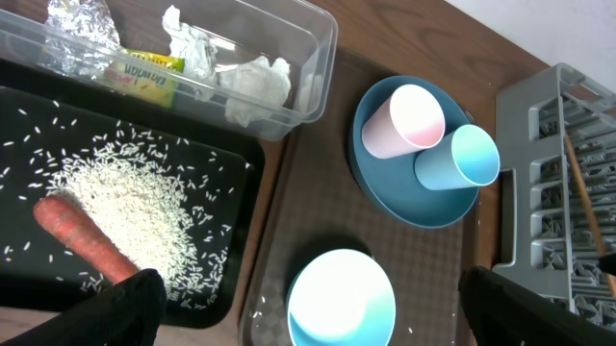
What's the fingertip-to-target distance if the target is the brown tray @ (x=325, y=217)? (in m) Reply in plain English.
Close to 0.284 m.
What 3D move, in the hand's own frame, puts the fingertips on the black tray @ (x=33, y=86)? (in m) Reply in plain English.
About 0.262 m left, 0.017 m up and 0.228 m forward.
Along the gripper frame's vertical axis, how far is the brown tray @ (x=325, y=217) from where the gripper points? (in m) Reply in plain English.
In gripper coordinates, the vertical correction needed to align with the brown tray @ (x=325, y=217) is 0.142 m down.
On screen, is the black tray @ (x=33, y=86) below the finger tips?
No.
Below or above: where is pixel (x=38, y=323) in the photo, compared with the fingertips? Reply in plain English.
Pixel (x=38, y=323) appears below the fingertips in the photo.
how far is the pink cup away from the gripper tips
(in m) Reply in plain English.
Distance is 0.297 m.
